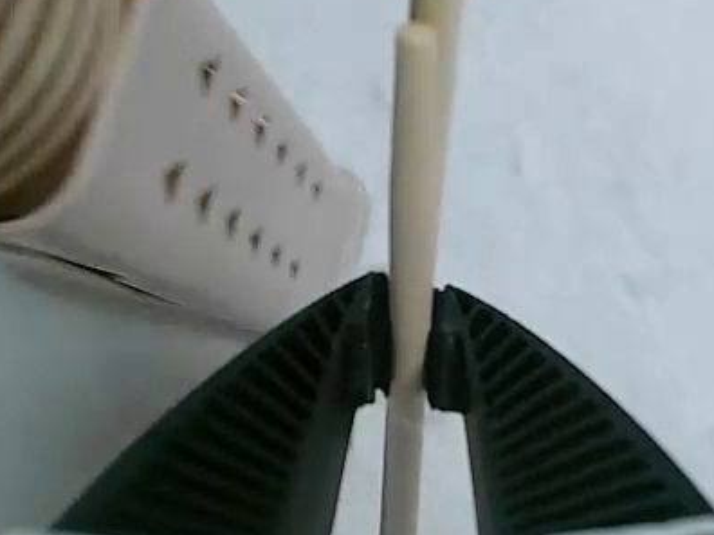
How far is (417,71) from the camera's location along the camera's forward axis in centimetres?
12.0

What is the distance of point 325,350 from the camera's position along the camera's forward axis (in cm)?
12.3

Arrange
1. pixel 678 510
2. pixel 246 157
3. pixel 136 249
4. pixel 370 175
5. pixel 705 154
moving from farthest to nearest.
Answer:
1. pixel 370 175
2. pixel 705 154
3. pixel 246 157
4. pixel 136 249
5. pixel 678 510

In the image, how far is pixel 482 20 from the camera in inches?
12.89

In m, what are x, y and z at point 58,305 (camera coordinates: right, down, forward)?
(-0.120, 0.015, 0.350)

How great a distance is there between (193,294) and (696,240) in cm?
17.5

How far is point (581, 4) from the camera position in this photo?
31.5 cm

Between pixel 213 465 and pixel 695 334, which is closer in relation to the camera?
pixel 213 465

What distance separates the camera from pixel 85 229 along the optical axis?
0.169 meters

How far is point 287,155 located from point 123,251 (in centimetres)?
6.6

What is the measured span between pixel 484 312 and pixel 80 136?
0.084m

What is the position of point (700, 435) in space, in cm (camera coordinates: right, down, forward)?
(11.3, 5.6, 26.3)

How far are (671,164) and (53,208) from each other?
21.7 centimetres

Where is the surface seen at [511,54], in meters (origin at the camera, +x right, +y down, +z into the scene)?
(0.062, -0.086, 0.319)

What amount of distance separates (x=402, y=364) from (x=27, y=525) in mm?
238

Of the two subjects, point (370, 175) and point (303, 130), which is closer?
point (303, 130)

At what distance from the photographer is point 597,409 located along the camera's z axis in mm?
103

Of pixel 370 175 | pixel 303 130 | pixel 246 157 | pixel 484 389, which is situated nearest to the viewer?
pixel 484 389

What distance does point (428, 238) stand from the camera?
0.443ft

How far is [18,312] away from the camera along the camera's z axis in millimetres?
355

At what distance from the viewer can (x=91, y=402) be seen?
1.095 feet

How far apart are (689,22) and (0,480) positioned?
31.8cm

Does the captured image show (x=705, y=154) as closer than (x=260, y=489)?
No
